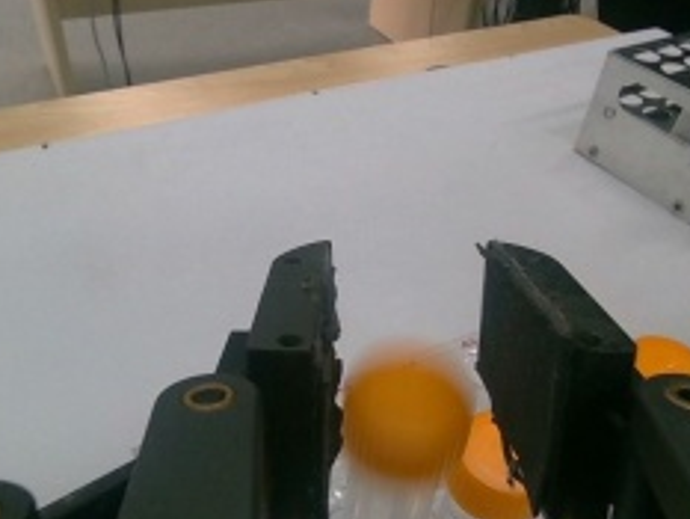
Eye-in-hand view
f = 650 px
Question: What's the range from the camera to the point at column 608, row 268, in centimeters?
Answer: 36.6 cm

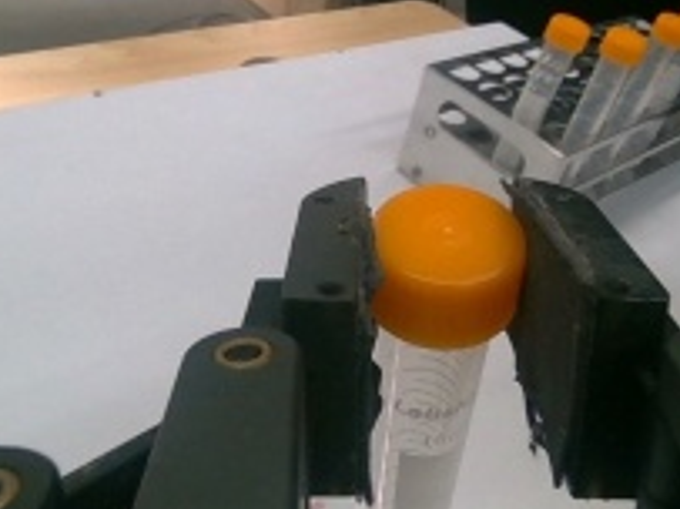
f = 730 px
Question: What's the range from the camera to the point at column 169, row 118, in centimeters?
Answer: 46.1 cm

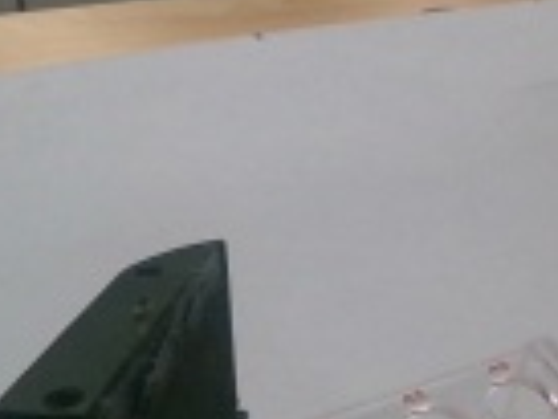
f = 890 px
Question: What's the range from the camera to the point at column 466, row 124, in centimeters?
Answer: 44.5 cm

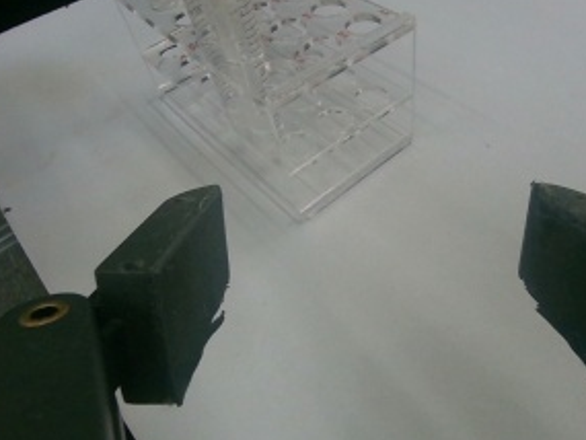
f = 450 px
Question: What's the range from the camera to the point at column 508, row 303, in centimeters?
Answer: 17.6 cm

